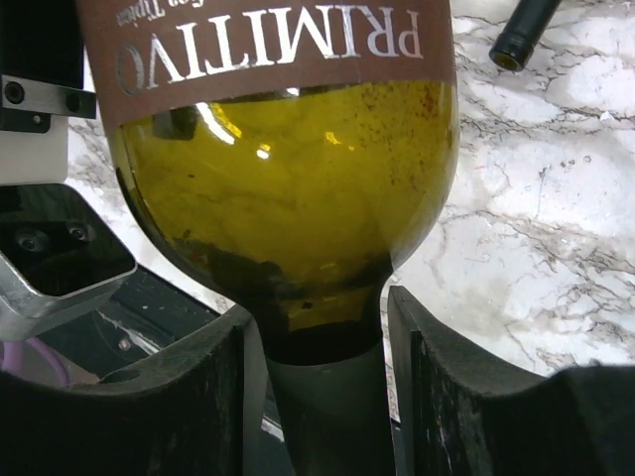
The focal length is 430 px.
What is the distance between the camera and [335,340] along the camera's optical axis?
0.11 m

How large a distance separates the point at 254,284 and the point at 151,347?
38.9cm

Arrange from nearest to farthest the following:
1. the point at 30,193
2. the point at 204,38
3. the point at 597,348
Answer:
the point at 204,38
the point at 30,193
the point at 597,348

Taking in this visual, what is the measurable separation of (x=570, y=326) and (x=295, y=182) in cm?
34.2

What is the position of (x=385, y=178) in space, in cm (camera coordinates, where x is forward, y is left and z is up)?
(8.6, -1.4, 1.2)

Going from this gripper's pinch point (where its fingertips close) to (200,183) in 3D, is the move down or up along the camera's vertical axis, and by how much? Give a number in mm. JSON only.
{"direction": "up", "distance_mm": 30}

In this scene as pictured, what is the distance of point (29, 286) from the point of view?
12.3 centimetres

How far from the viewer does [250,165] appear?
0.265 ft

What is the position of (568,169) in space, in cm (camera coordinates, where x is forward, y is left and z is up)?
(33.9, -20.6, 5.7)

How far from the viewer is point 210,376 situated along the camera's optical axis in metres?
0.08

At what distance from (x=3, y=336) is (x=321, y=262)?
98 millimetres

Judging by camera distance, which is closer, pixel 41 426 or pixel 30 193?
pixel 41 426

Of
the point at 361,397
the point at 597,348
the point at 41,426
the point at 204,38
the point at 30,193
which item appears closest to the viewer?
the point at 41,426

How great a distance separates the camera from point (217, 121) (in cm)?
7.9

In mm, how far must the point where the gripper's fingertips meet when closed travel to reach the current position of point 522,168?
271

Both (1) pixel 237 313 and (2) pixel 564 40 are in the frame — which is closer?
(1) pixel 237 313

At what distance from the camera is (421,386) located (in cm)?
6.8

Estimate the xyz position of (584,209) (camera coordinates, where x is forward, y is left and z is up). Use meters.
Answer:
(0.335, -0.218, 0.023)

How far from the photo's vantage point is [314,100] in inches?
3.09

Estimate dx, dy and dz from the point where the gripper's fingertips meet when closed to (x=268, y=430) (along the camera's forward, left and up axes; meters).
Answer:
(0.251, 0.051, -0.159)

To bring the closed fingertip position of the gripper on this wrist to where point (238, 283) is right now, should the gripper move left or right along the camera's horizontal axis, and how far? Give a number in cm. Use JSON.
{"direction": "left", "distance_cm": 2.3}

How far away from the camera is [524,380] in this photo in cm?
6.7

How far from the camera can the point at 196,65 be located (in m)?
0.08

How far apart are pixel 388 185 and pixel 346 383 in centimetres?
5.5

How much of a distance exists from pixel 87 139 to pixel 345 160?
18.46 inches

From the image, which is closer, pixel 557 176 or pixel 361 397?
pixel 361 397

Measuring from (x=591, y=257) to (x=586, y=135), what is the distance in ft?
0.33
